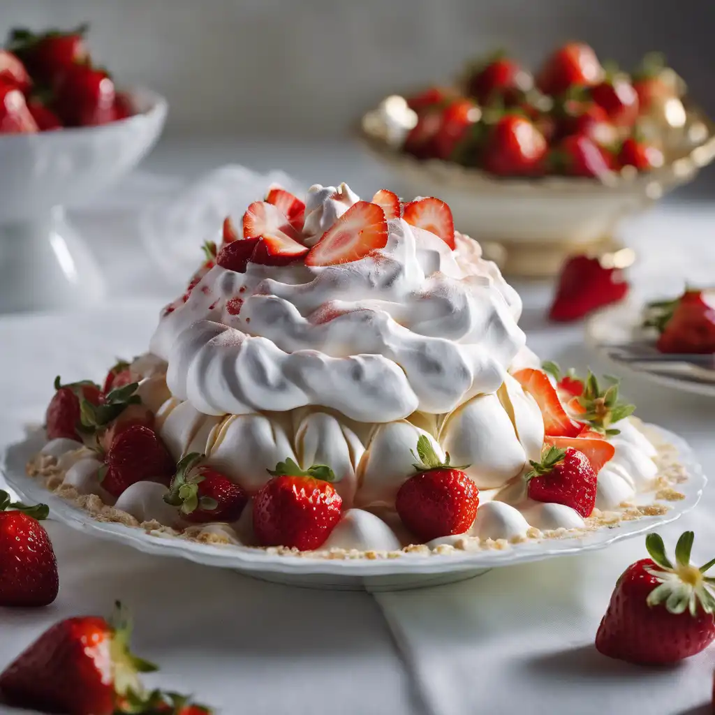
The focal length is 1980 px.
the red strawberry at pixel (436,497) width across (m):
0.03
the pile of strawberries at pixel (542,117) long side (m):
0.18
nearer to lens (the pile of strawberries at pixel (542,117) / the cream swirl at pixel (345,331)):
cream swirl
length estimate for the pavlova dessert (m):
0.23
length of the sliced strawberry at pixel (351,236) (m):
0.04
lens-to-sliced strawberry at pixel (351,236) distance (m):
0.75
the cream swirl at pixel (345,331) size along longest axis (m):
0.14
